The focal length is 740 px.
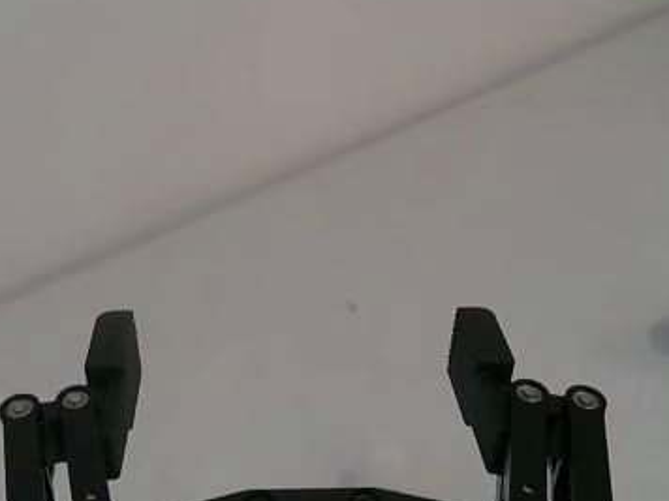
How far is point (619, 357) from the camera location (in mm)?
391

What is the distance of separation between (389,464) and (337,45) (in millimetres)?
332

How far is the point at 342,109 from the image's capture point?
22.94 inches

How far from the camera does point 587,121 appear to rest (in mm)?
633

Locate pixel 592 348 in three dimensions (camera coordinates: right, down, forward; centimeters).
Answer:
(13.4, 5.1, 40.0)

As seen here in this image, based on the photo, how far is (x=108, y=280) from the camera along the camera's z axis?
0.478 metres

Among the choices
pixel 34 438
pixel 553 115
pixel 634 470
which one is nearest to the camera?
pixel 34 438

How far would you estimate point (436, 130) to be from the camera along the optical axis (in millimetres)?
639

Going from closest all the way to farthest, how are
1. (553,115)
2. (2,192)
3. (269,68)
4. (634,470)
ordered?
(634,470), (2,192), (269,68), (553,115)

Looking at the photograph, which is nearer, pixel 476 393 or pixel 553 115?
pixel 476 393

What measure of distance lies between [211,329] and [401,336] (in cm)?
11.2

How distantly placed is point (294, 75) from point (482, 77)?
0.214m

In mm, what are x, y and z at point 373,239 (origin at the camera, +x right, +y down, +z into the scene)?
(25, -8, 510)

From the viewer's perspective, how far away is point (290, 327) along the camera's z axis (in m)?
0.435

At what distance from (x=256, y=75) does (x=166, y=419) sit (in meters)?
0.256

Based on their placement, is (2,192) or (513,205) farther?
(513,205)

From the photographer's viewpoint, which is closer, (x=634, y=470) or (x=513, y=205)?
(x=634, y=470)

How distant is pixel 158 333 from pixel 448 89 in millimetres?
354

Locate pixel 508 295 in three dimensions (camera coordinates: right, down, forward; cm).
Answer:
(10.1, 2.6, 44.4)

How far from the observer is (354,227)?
1.713 feet

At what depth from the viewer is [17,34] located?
1.315ft

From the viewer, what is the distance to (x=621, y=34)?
0.788 m

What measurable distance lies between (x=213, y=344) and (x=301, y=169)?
203 mm
